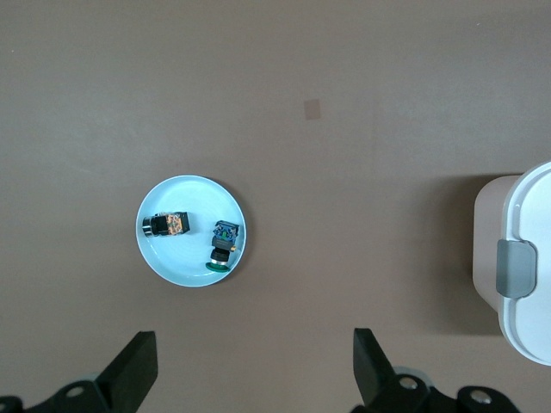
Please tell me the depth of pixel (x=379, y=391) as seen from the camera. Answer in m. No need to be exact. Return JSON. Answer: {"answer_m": 0.11}
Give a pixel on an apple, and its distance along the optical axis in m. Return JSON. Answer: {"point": null, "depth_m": null}
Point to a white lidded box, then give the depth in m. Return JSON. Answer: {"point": [525, 266], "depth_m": 0.36}
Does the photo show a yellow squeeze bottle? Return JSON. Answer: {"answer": false}
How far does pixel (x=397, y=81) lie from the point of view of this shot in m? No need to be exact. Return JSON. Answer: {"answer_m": 0.50}
